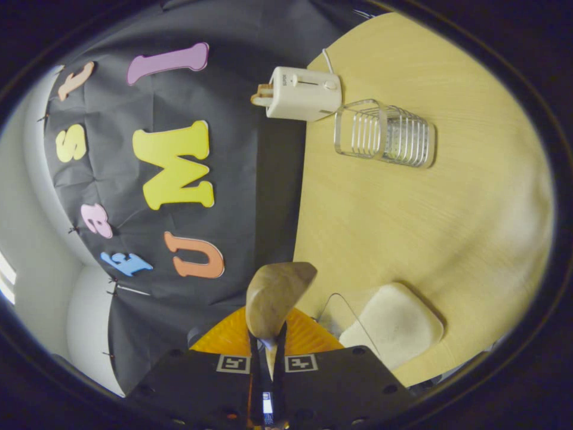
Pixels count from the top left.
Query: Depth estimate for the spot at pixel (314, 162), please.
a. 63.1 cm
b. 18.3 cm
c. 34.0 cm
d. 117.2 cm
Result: a
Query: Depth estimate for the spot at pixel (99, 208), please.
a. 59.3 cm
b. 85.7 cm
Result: a
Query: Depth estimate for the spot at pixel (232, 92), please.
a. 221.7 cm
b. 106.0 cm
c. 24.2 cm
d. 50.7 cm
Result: d
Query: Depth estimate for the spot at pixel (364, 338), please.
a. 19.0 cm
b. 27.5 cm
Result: b
